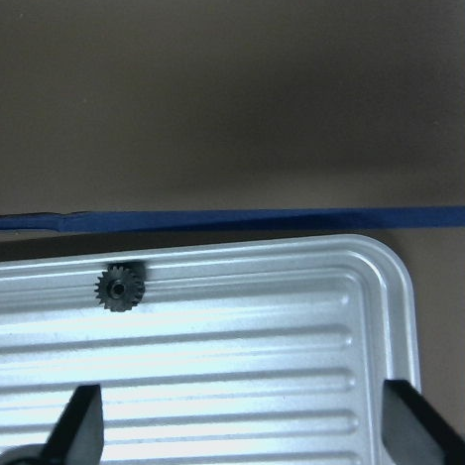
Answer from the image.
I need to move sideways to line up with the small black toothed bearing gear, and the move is 52mm left.
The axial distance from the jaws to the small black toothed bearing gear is 61mm.
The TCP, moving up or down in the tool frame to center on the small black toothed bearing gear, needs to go 22mm up.
